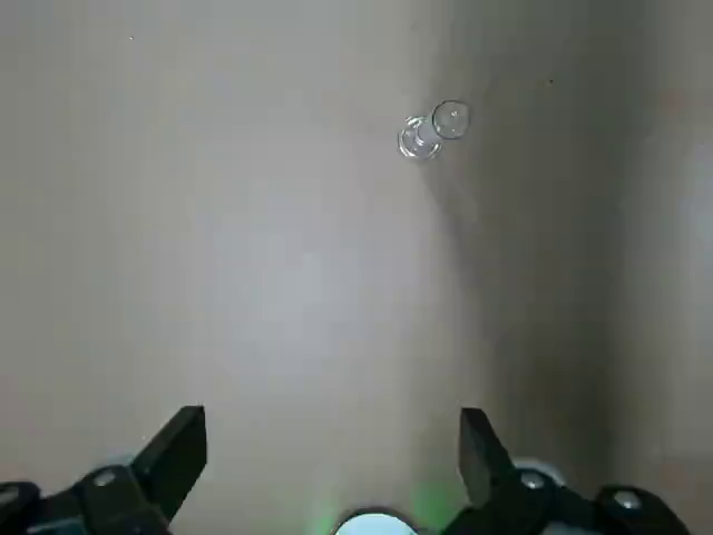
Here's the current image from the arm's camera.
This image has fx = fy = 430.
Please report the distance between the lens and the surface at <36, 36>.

555 millimetres

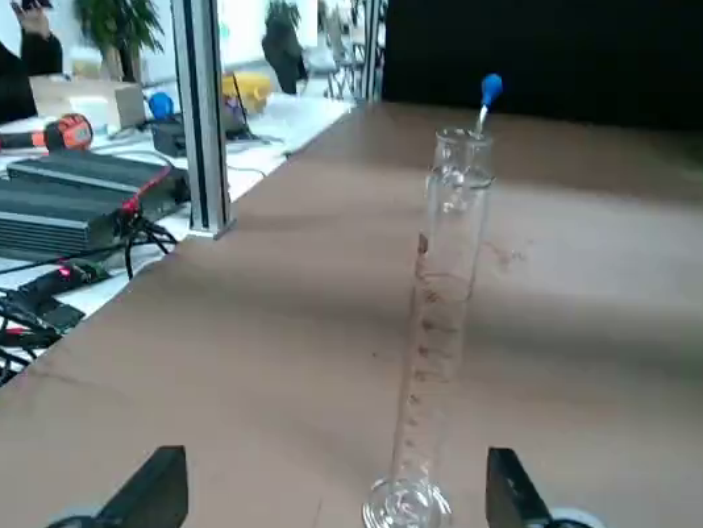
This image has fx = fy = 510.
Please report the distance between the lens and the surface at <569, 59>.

1589 millimetres

